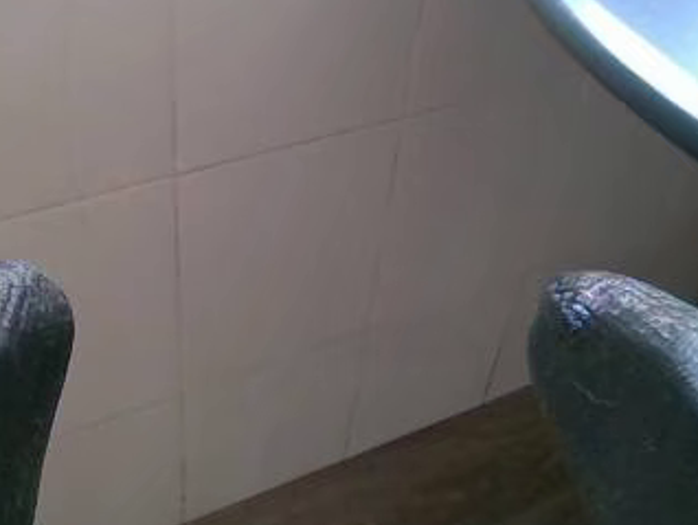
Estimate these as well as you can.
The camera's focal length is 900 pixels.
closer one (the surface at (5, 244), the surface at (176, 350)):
the surface at (5, 244)
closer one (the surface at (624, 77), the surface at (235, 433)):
the surface at (624, 77)
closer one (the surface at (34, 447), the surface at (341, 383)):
the surface at (34, 447)
